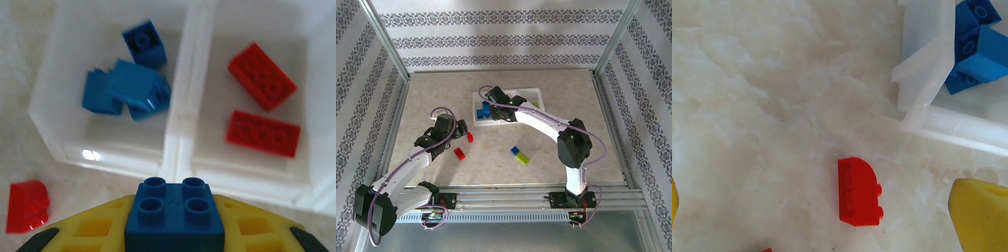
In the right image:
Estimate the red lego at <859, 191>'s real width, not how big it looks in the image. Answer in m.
0.035
